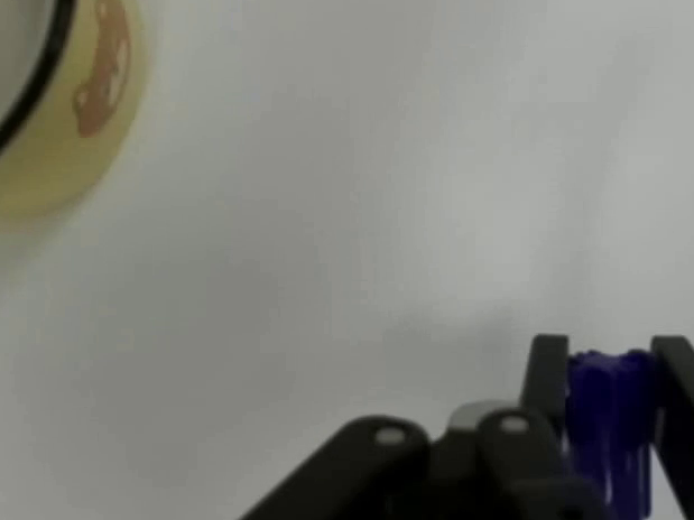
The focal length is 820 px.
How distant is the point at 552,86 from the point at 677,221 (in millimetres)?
55

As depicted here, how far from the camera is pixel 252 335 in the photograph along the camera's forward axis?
23.2 centimetres

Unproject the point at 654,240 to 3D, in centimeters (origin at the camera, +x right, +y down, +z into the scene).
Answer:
(9.1, -0.6, 23.4)

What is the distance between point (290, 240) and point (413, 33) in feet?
0.220

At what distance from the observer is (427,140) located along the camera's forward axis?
9.15 inches

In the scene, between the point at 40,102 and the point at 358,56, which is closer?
the point at 40,102

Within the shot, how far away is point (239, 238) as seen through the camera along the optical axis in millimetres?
232

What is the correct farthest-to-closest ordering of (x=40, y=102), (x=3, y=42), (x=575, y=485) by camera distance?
(x=3, y=42) > (x=40, y=102) > (x=575, y=485)

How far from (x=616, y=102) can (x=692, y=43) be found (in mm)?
29

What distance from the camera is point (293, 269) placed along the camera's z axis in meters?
0.232

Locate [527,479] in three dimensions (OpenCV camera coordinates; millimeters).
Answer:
(24, 30, 108)

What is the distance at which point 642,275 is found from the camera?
23.4 cm

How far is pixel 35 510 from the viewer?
23.2 centimetres

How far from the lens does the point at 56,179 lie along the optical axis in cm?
20.1

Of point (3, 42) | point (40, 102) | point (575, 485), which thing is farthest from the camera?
point (3, 42)

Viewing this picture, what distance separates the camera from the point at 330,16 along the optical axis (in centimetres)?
23.1

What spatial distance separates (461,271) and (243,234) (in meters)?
0.061

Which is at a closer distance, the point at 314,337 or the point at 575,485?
the point at 575,485

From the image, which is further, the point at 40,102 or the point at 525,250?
the point at 525,250

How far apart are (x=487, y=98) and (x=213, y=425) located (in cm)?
11.9

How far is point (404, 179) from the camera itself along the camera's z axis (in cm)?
23.2

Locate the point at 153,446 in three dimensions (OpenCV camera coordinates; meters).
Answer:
(-0.052, 0.051, 0.232)

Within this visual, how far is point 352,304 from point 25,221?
0.087m
